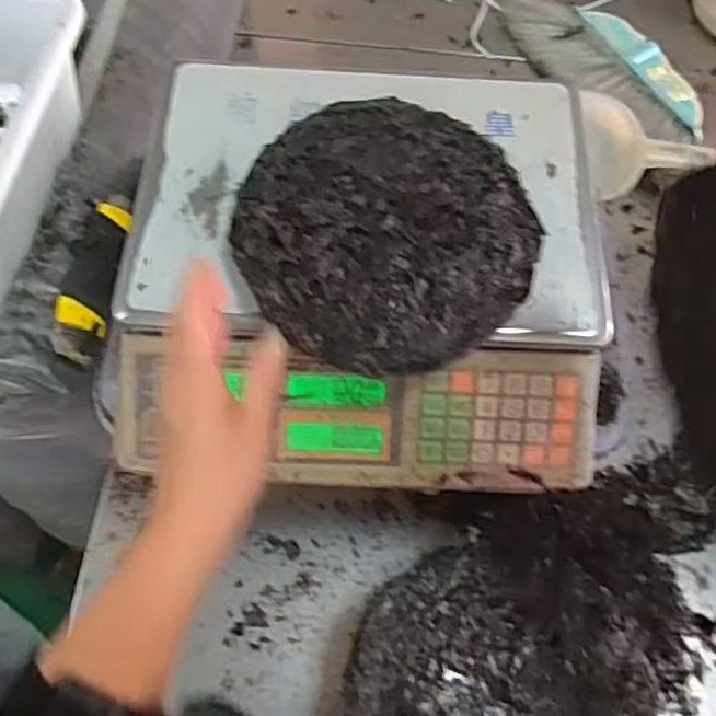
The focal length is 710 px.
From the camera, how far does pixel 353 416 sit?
49.6cm

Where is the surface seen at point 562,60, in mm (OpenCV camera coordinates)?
(277, -403, 920)

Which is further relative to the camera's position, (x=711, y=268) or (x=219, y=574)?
(x=219, y=574)

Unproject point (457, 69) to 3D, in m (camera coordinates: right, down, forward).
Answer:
(0.137, -0.398, 0.940)

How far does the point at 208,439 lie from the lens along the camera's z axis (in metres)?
0.326

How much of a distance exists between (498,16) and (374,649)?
0.854 metres

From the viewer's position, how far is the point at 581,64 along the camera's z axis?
2.978ft

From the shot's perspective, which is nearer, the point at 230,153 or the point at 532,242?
the point at 532,242

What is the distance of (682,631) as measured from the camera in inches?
25.33

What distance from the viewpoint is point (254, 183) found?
1.542 ft

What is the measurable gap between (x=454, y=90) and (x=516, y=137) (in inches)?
2.90

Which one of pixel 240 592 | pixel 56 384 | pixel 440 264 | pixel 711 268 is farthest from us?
pixel 240 592

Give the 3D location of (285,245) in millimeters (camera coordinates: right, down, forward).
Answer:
(-46, -73, 451)

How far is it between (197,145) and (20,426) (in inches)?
9.96

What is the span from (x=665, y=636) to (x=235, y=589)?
1.247 ft

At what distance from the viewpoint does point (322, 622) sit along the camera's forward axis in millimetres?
636

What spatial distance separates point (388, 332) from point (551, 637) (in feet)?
0.799

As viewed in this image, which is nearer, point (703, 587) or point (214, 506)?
point (214, 506)

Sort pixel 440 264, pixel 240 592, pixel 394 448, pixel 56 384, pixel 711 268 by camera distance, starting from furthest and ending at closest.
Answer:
1. pixel 240 592
2. pixel 56 384
3. pixel 394 448
4. pixel 440 264
5. pixel 711 268

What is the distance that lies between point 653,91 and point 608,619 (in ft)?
2.200

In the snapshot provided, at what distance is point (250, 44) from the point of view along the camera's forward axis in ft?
3.155

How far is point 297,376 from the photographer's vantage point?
48.3 centimetres

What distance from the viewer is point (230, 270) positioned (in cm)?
47.0
